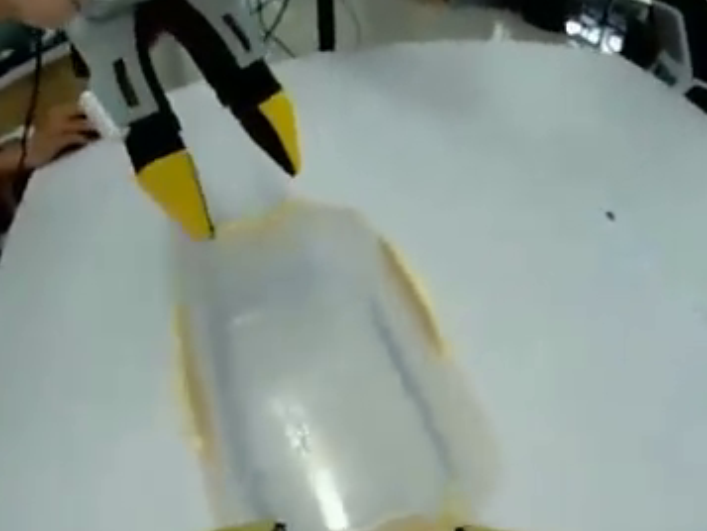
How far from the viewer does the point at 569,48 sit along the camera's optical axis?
75.2cm

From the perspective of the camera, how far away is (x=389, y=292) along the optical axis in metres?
0.28

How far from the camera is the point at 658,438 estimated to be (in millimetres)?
197

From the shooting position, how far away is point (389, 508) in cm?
18.4

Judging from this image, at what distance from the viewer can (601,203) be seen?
352mm

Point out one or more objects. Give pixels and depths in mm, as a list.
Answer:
- container [315,381]: 236 mm

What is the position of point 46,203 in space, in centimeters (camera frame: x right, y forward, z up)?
(-36.1, 40.0, 9.3)

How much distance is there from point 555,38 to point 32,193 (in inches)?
176.52

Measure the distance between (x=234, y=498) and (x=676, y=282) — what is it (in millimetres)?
374

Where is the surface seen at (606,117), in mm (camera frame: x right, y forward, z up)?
(352, 496, 228)

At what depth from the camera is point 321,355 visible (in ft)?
0.81

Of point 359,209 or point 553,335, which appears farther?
point 359,209

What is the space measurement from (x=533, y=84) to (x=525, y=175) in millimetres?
280

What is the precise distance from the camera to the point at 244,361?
0.25 meters

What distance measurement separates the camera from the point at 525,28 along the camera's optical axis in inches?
141.64

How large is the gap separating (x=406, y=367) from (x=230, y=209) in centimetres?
20.5

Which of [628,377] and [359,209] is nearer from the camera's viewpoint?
[628,377]
